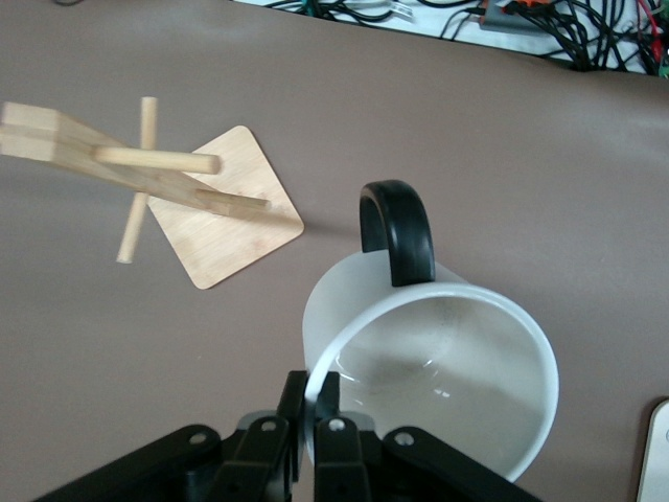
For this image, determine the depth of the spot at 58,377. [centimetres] 52.8 cm
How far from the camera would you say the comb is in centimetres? Not in view
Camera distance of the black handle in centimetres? 14.1 cm
